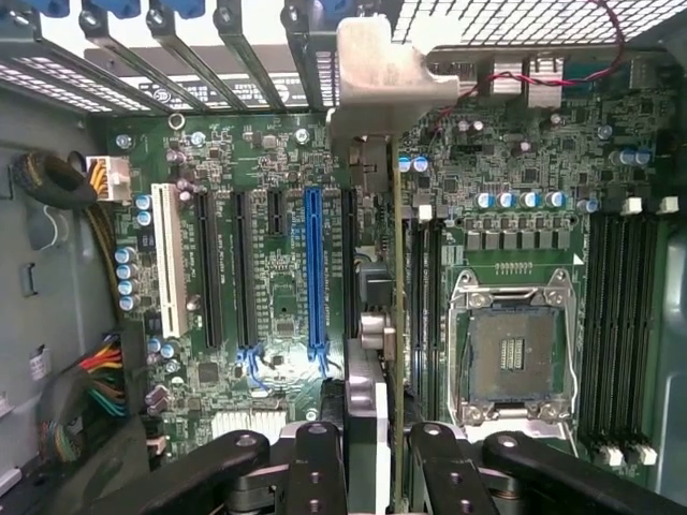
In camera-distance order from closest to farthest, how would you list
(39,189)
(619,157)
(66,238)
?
(39,189)
(66,238)
(619,157)

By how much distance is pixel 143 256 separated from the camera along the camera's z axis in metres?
0.241

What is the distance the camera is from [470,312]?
247mm

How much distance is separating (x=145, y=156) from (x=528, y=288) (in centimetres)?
23.1

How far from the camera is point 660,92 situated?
23.3cm

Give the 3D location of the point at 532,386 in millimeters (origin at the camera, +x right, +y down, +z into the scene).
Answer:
(115, 75, 253)

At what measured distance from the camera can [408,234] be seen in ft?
0.789

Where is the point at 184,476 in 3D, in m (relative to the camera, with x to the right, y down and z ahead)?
(-0.032, 0.043, 0.083)

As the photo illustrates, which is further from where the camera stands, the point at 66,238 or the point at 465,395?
the point at 465,395

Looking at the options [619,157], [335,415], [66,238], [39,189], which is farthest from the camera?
[619,157]

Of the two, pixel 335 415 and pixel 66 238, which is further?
pixel 66 238

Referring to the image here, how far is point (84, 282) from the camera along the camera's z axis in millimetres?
224

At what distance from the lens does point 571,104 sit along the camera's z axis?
0.234 meters

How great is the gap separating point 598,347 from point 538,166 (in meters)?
0.114

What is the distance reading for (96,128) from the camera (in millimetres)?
232

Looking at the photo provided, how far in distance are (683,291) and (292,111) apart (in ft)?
0.797

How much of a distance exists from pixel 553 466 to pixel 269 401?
19.3 cm

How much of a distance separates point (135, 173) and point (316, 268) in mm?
115

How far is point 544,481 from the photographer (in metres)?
0.087

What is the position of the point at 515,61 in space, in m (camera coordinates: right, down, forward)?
(0.084, -0.098, 0.204)

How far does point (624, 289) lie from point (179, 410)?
27.4 centimetres

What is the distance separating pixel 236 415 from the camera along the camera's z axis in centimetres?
25.2

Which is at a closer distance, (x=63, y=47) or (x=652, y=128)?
(x=63, y=47)
